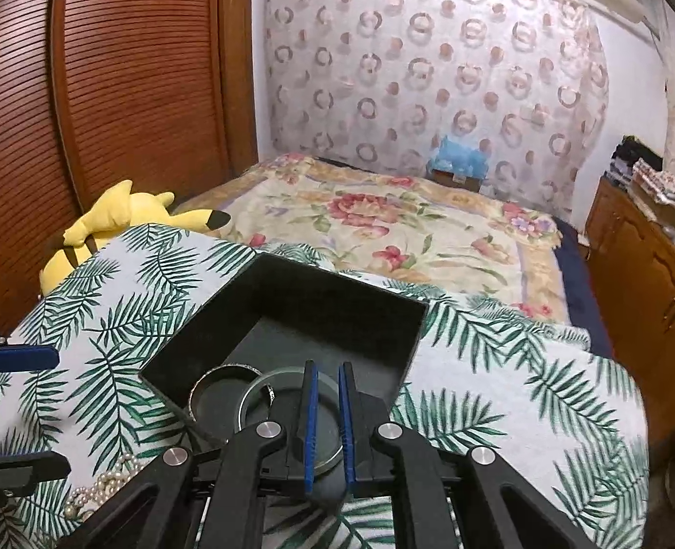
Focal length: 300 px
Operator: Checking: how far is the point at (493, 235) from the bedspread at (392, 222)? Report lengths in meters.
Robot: 0.371 m
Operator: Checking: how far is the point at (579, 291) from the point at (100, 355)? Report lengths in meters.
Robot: 1.132 m
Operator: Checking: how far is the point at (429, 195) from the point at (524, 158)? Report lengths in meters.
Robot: 0.967 m
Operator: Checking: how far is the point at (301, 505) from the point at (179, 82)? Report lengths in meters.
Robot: 1.285 m
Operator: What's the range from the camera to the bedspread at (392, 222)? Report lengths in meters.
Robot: 0.992 m
